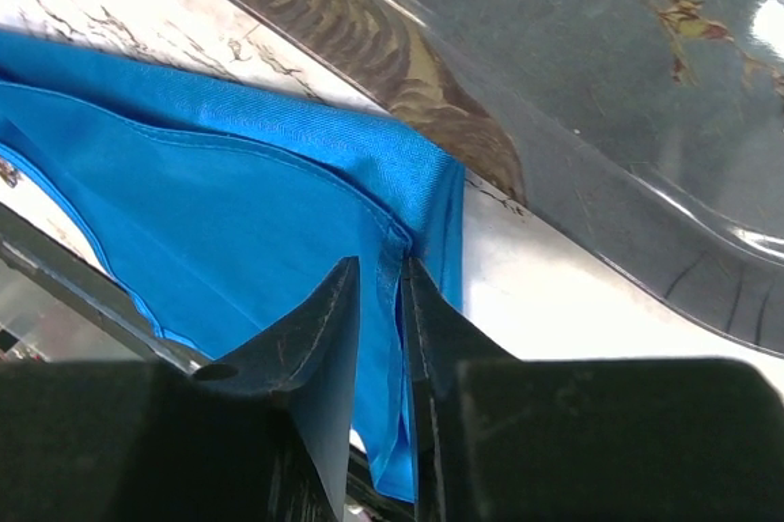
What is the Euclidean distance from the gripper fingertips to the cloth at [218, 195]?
0.090 metres

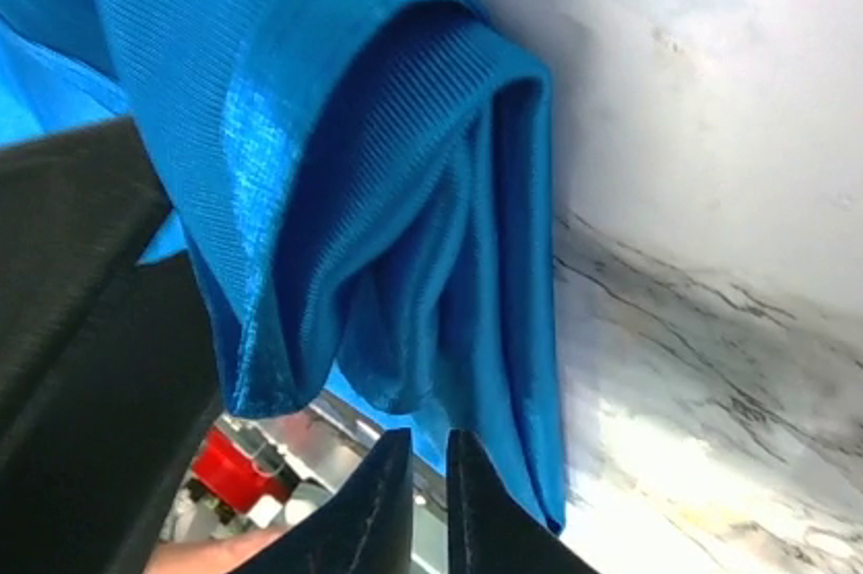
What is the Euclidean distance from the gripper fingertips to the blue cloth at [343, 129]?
0.084 metres

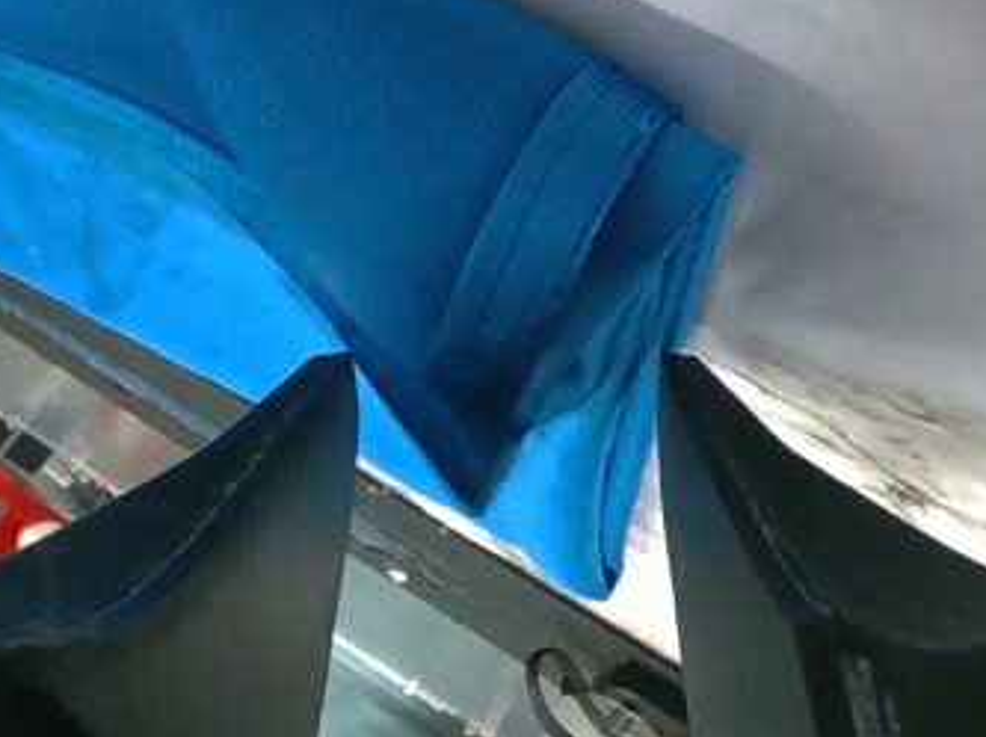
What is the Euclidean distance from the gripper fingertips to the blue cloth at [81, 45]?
0.070 metres

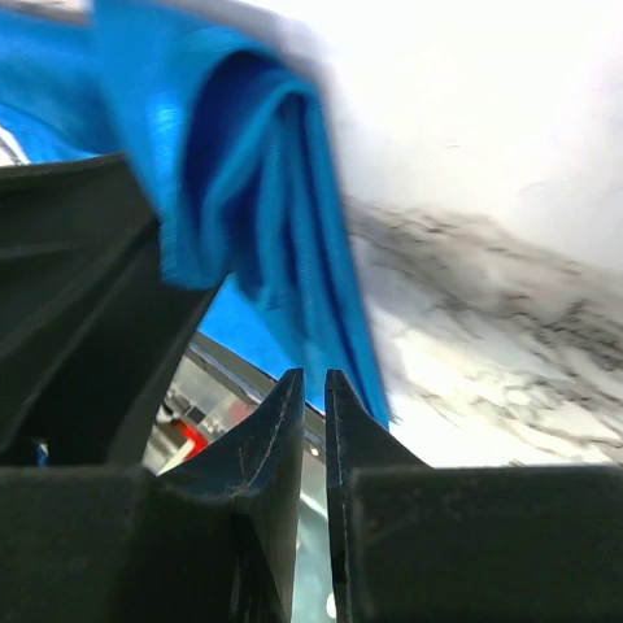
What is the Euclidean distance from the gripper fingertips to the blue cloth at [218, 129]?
0.078 metres

